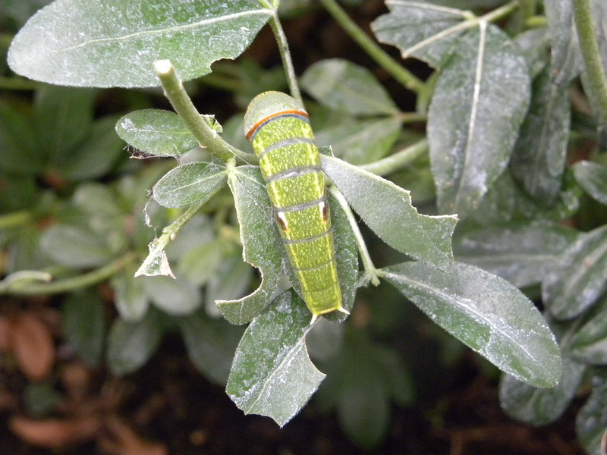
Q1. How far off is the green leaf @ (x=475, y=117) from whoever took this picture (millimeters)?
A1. approximately 174 mm

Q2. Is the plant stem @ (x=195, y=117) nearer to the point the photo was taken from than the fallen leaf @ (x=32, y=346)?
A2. yes

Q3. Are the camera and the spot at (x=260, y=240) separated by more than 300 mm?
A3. no

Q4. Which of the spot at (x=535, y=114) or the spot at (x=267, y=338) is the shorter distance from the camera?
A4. the spot at (x=267, y=338)

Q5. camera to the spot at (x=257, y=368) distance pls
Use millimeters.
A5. approximately 150 mm

